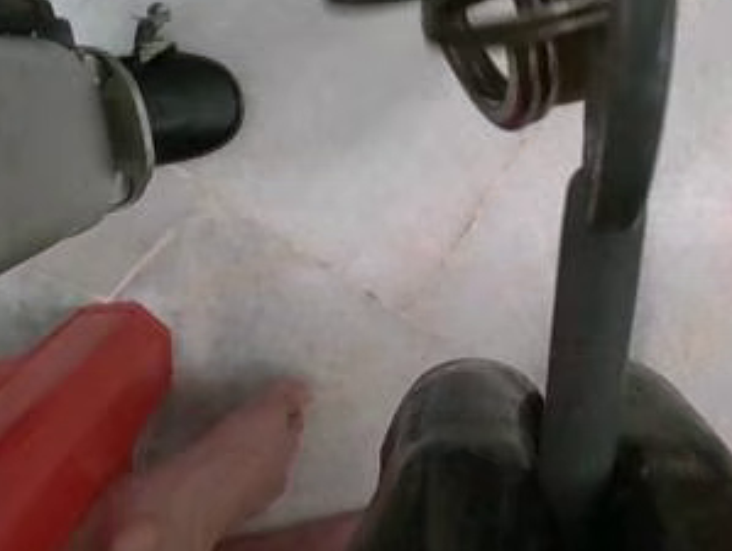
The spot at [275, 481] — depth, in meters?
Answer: 0.704m.
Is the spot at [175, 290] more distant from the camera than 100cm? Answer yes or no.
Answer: No.
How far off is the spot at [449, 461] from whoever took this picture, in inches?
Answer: 2.6in.
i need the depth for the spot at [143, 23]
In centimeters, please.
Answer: 68.3cm.
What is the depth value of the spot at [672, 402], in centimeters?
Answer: 7.4cm.
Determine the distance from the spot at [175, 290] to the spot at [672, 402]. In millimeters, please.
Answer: 683mm.
